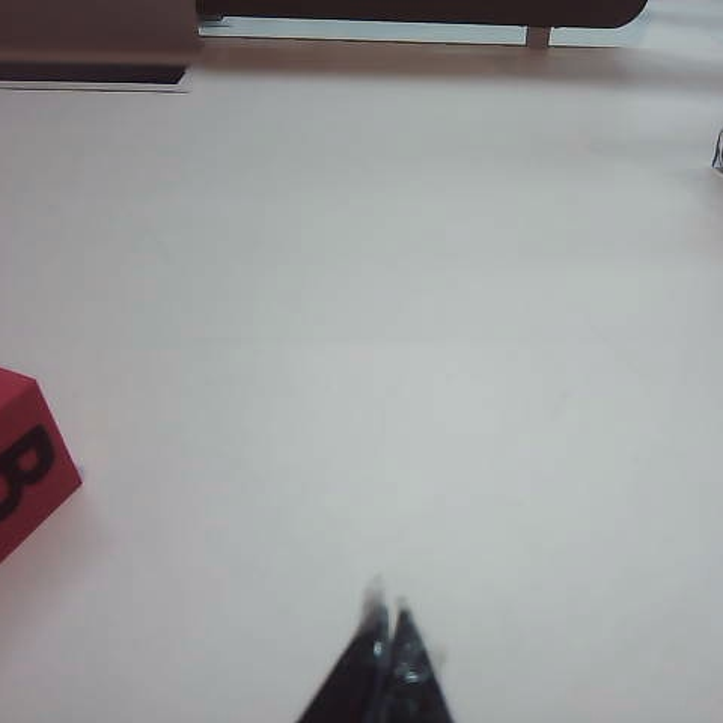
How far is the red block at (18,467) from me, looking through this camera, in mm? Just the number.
218

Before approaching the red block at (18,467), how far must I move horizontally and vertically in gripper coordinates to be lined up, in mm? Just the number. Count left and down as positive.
(+131, +62)

